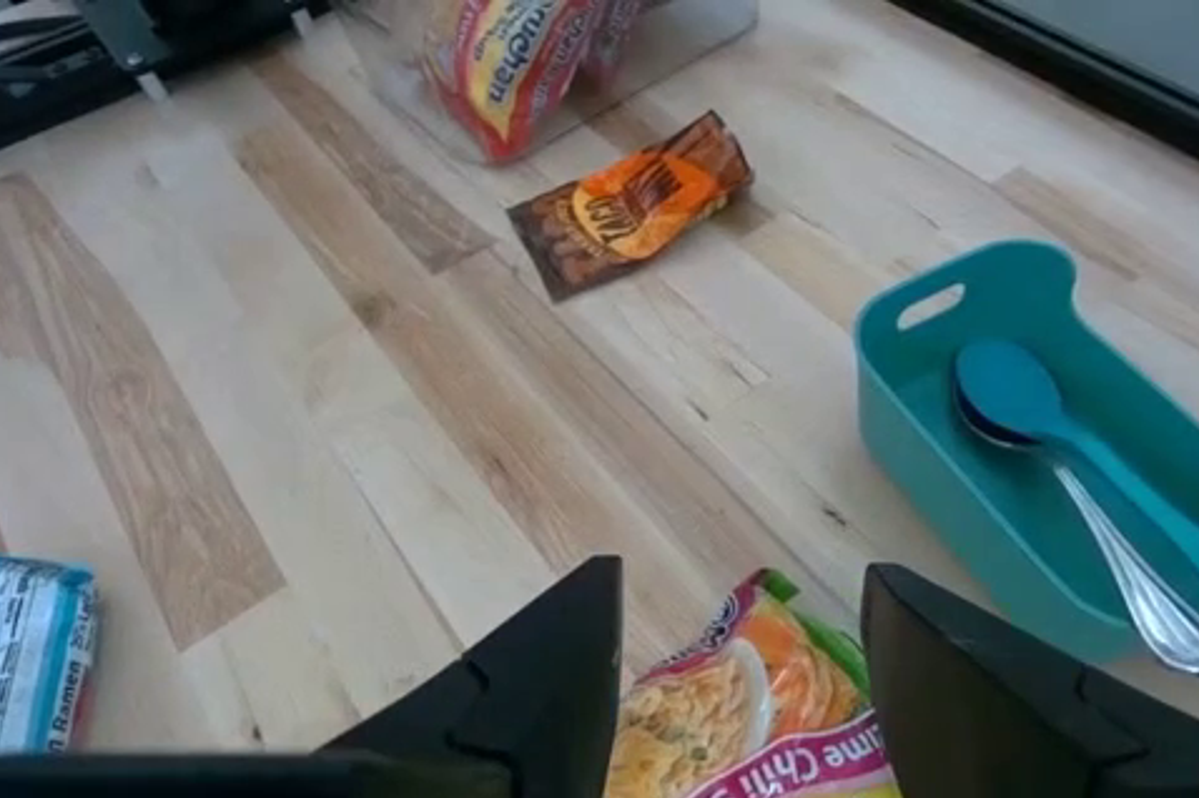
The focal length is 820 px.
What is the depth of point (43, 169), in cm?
49.6
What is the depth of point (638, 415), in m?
0.366
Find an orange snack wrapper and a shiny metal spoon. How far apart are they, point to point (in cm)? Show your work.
Orange snack wrapper: pixel (610, 217), depth ≈ 43.3 cm
Shiny metal spoon: pixel (1190, 648), depth ≈ 22.5 cm
Gap in the image plane ≈ 25.2 cm
Depth gap = 43.3 − 22.5 = 20.8 cm
Total distance = √(gap in the image plane² + depth gap²) = √(25.2² + 20.8²) = 32.7 cm
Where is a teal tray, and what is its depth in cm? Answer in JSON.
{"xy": [1067, 616], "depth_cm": 25.6}
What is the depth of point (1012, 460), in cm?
33.3
